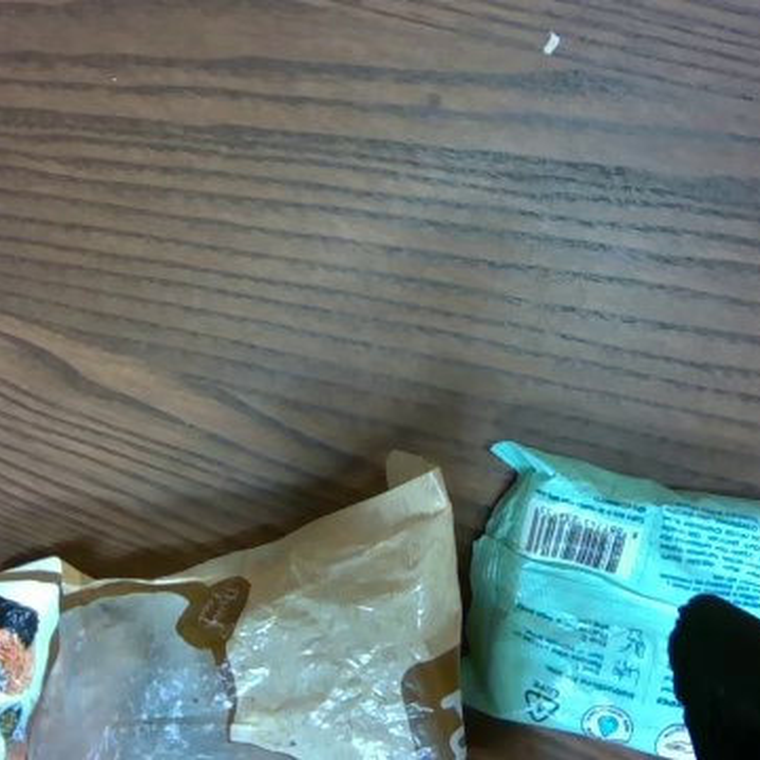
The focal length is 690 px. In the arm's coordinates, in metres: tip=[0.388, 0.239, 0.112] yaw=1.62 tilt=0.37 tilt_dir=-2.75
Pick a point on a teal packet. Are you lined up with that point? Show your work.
Teal packet: pixel (602, 545)
Going straight down, the gripper lands at: (388, 485)
Error right in the image ≈ 0.056 m
Error up in the image ≈ -0.015 m
Image right, in the arm's axes = (cos(yaw), sin(yaw)) = (cos(1.62), sin(1.62)) = (-0.049, 0.999)
Image up, in the arm's axes = (-sin(yaw), cos(yaw)) = (-0.999, -0.049)
Move = error right × image right + error up × image up = 0.056 × (-0.049, 0.999) + (-0.015) × (-0.999, -0.049) = (0.012, 0.057) m
Goal = tip + move = (0.388, 0.239) + (0.012, 0.057) = (0.400, 0.296) m
Distance to move = √(0.012² + 0.057²) = 0.058 m
Lined up (within 0.02 m)? 0.058 ≥ 0.02, so no
